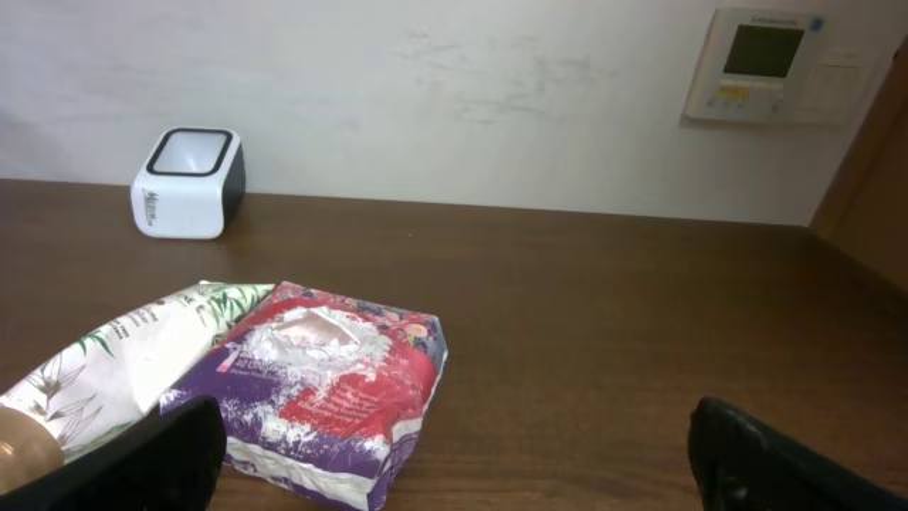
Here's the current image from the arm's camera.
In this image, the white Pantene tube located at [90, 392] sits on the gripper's left.
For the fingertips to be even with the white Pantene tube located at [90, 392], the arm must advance 12.7 centimeters.
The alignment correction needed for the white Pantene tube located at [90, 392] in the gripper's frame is 20.3 centimeters to the left and 10.6 centimeters down.
